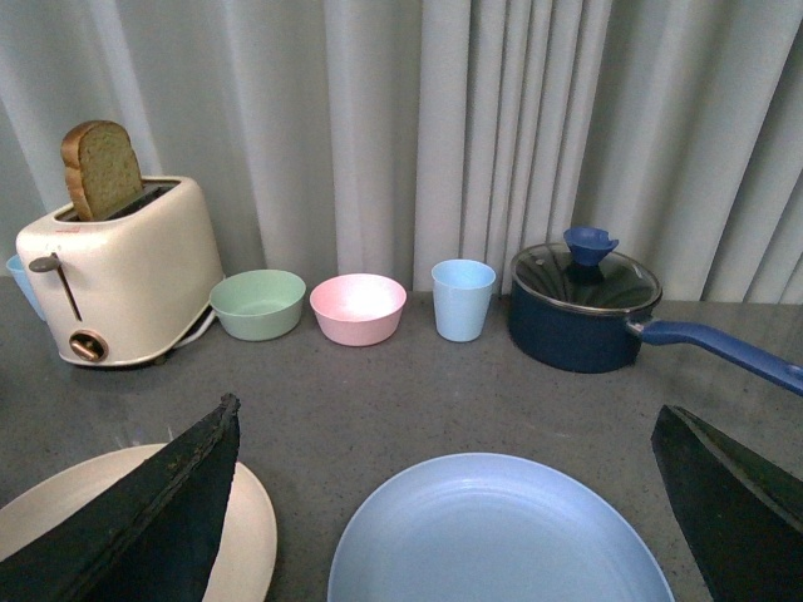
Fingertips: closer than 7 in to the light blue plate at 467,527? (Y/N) N
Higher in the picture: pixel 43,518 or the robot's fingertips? the robot's fingertips
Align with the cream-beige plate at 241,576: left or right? left
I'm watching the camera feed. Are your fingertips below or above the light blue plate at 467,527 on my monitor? above
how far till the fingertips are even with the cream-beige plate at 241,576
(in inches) approx. 4.8 in
